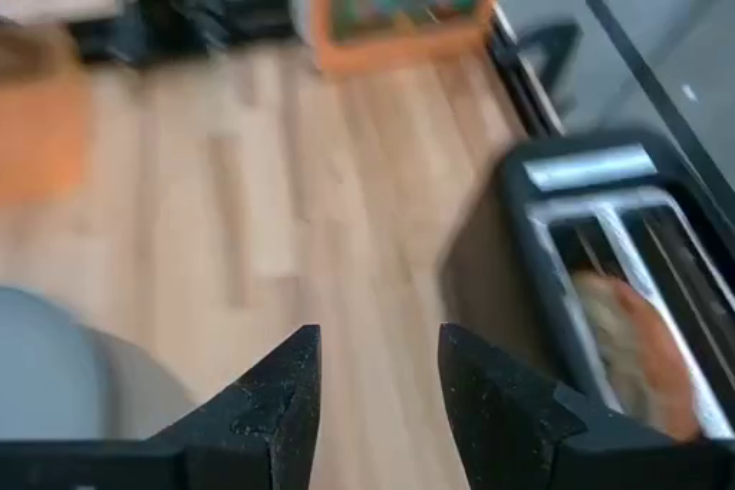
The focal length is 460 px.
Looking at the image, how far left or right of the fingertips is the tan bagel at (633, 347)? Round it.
It's 0.12 m to the right.
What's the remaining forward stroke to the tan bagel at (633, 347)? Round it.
Close to 0.09 m.
